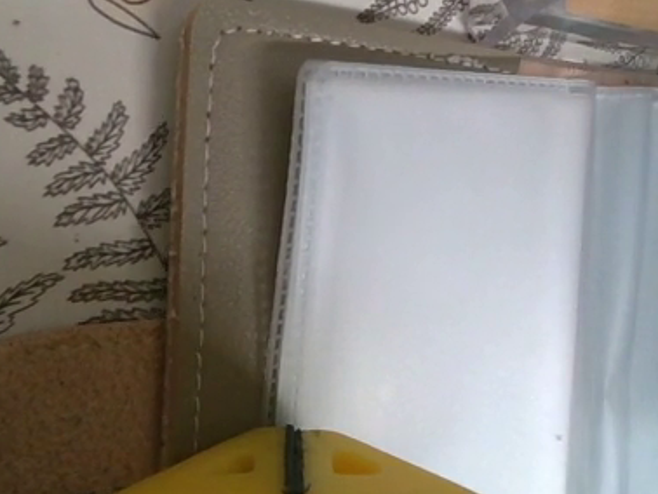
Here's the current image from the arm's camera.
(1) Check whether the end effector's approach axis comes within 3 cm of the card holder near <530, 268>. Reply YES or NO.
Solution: NO.
